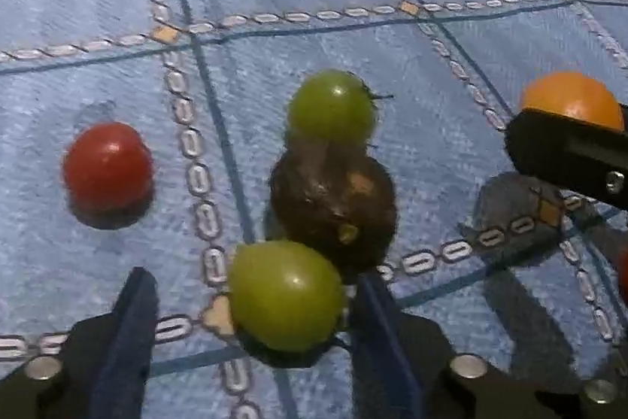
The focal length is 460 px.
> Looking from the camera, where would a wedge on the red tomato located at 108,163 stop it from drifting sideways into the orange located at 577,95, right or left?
right
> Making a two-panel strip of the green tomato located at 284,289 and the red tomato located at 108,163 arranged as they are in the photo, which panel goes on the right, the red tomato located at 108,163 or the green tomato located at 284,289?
the green tomato
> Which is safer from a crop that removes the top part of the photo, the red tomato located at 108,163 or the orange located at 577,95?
the red tomato
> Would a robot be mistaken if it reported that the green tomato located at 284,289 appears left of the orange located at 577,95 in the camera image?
no
